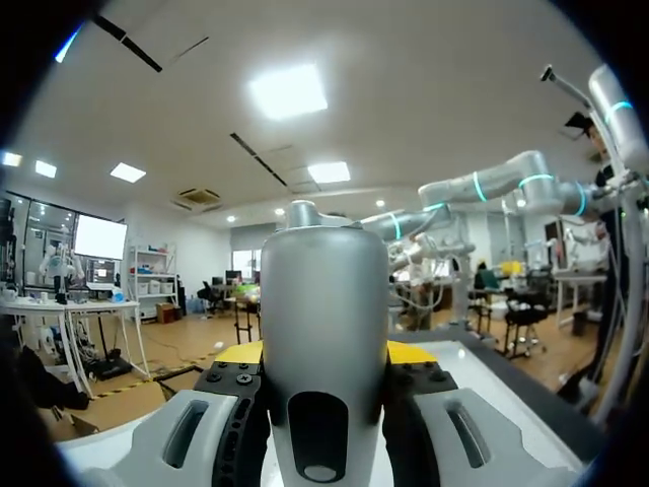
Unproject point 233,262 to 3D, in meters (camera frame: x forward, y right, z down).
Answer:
(5.407, -2.588, 0.318)

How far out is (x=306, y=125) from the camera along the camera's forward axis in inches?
84.63

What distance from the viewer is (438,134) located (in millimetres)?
2201

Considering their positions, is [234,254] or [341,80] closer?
[341,80]

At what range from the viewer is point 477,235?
438.5cm

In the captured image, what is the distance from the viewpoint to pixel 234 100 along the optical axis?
5.207 ft

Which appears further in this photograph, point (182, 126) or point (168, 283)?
point (168, 283)

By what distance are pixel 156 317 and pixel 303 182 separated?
159.95 inches

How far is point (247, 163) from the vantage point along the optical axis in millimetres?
2838

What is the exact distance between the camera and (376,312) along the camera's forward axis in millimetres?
73

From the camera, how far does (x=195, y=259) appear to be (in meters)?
4.621

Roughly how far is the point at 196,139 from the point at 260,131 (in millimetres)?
847

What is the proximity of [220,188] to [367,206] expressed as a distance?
122.73 inches

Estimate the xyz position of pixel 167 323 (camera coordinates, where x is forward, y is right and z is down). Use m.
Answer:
(3.144, -3.156, 1.418)

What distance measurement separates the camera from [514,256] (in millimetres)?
3366

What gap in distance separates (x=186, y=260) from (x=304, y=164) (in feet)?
12.114

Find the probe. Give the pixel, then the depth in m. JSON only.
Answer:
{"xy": [325, 326], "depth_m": 0.066}

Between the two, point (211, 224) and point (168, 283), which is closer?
point (168, 283)
